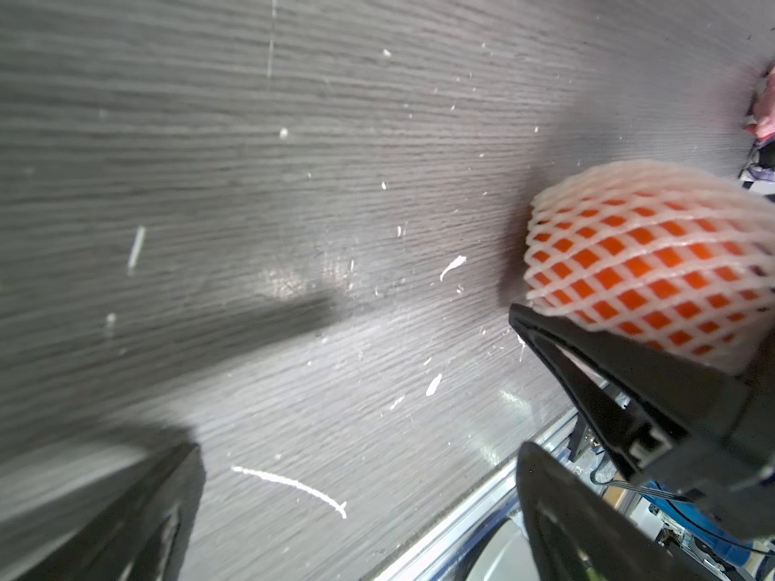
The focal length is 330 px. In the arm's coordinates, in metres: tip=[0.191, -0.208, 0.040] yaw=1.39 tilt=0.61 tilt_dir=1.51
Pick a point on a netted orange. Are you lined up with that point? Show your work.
Netted orange: at (622, 271)
Where the gripper would land, going straight down: (307, 405)
Offset right in the image: about 0.112 m
Offset up in the image: about 0.038 m
Image right, in the arm's axes = (cos(yaw), sin(yaw)) = (cos(1.39), sin(1.39)) = (0.180, 0.984)
Image up, in the arm's axes = (-sin(yaw), cos(yaw)) = (-0.984, 0.180)
Move = offset right * image right + offset up * image up = 0.112 * (0.180, 0.984) + 0.038 * (-0.984, 0.180) = (-0.017, 0.117) m
Target = tip + move = (0.191, -0.208) + (-0.017, 0.117) = (0.174, -0.091) m
Length of the move = sqrt((-0.017)^2 + 0.117^2) = 0.118 m
Lined up (within 0.02 m)? 0.118 >= 0.02, so no
